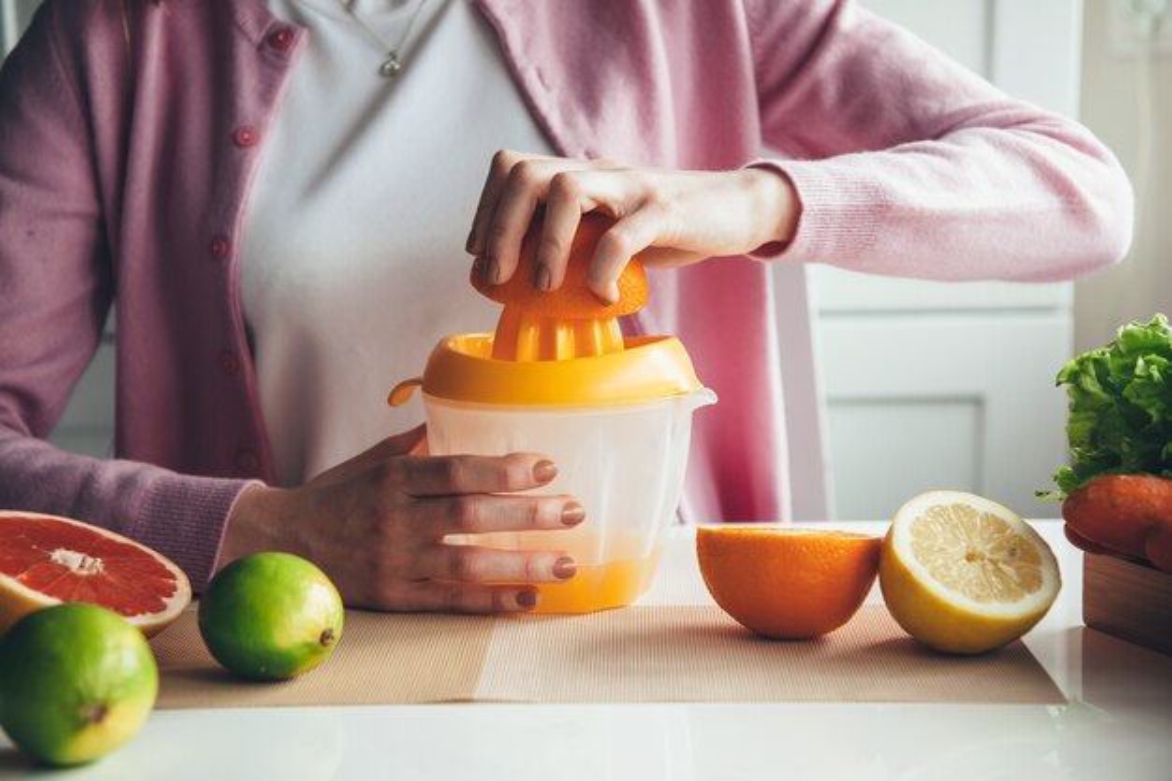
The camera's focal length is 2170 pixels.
How wide should I open the fingers to get around the halved lemon at (965, 572)?
Around 6.7 centimeters.
Width across the manual citrus juicer at (571, 418), please.
Around 12.3 centimeters.
Could you tell me how long the halved orange at (787, 575) is in the real world?
Around 7.5 centimeters.
